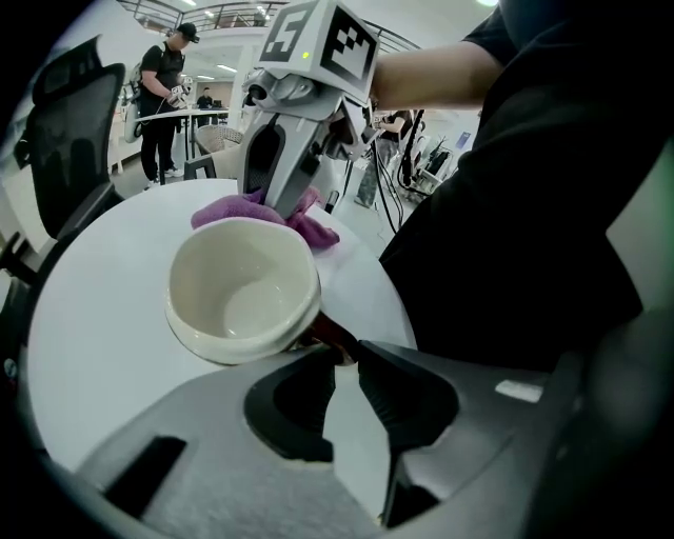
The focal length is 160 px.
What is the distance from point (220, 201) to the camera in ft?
0.363

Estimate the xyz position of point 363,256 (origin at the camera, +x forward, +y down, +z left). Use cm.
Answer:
(23.7, -1.5, -3.1)

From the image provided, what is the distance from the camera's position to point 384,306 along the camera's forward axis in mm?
194

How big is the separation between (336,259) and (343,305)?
2.59 inches

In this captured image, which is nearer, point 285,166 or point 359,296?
point 285,166

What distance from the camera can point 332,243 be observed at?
0.219 meters

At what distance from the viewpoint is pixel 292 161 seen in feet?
0.336

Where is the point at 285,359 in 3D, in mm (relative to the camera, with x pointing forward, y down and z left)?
(71, 47, 29)

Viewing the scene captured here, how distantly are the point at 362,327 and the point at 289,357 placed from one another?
4.20 inches

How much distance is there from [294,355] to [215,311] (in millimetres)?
87

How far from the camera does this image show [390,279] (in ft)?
0.752

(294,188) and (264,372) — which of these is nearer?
(264,372)

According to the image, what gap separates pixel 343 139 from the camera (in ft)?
0.424

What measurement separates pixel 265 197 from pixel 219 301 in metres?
0.096

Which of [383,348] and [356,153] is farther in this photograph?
[356,153]

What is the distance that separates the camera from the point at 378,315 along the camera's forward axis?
0.600 feet

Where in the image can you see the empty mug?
(242,290)

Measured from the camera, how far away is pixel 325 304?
0.167 m
